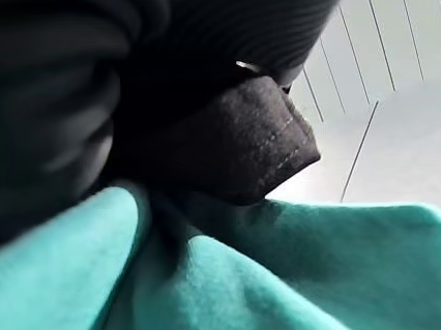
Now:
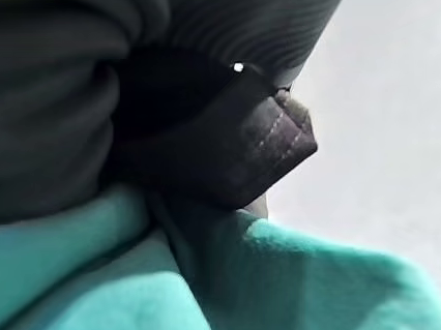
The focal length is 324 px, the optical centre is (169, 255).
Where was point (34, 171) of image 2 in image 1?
on the gripper
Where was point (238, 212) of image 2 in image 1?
on the gripper
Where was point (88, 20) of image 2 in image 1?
on the gripper
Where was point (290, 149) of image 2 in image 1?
on the gripper
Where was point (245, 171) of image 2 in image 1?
on the gripper
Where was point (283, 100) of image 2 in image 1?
on the gripper
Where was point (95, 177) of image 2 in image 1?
on the gripper
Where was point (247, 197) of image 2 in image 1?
on the gripper
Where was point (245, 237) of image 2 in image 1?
on the gripper
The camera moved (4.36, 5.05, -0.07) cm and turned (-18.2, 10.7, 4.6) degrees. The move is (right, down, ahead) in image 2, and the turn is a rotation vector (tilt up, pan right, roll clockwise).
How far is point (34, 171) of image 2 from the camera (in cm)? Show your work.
In image 1: it moves with the camera, so can't triangulate
Depth by eye ≈ 6.1 cm
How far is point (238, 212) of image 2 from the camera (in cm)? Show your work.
In image 1: it moves with the camera, so can't triangulate
Depth by eye ≈ 8.0 cm
